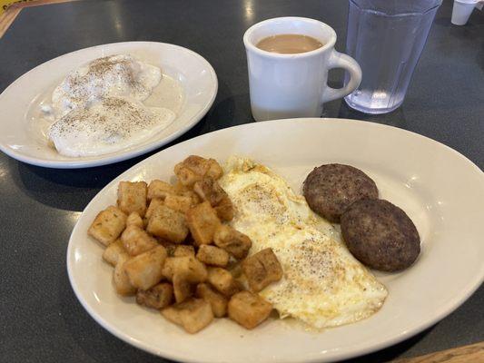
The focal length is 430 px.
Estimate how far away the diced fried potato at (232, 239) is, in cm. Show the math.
Edge pixels: (215, 231), (249, 251)
Real size ≈ 2.8 cm
Size in the image = √((249 − 215)² + (251 − 231)²) = 39 px
Distance = focal length × real size ÷ size in the image = 430 × 2.8 ÷ 39 = 30.9 cm
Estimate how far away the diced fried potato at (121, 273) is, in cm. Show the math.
Edge pixels: (119, 255), (129, 296)
Real size ≈ 2.8 cm
Size in the image = √((129 − 119)² + (296 − 255)²) = 42 px
Distance = focal length × real size ÷ size in the image = 430 × 2.8 ÷ 42 = 28.7 cm
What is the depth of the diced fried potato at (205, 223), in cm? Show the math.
Edge pixels: (204, 201), (204, 244)
Real size ≈ 3.1 cm
Size in the image = 244 − 201 = 43 px
Distance = focal length × real size ÷ size in the image = 430 × 3.1 ÷ 43 = 31.0 cm
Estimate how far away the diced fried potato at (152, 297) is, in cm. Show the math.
Edge pixels: (136, 302), (172, 288)
Real size ≈ 2.5 cm
Size in the image = √((172 − 136)² + (302 − 288)²) = 39 px
Distance = focal length × real size ÷ size in the image = 430 × 2.5 ÷ 39 = 27.6 cm
